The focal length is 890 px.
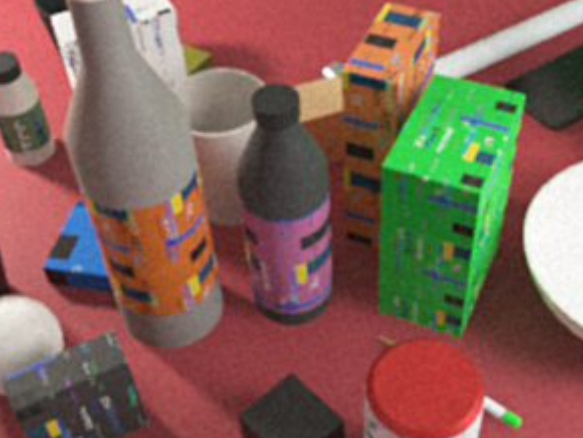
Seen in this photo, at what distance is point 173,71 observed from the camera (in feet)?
2.273

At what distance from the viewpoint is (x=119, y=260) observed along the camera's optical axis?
594 millimetres

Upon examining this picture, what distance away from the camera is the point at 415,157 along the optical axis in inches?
22.20

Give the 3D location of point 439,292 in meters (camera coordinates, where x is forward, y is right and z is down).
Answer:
(0.626, 0.104, 0.052)

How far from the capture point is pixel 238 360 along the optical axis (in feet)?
2.141

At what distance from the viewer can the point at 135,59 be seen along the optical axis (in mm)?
511

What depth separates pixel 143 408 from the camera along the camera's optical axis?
1.988ft

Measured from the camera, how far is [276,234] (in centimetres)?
59.5

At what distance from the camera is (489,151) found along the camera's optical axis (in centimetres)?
56.4
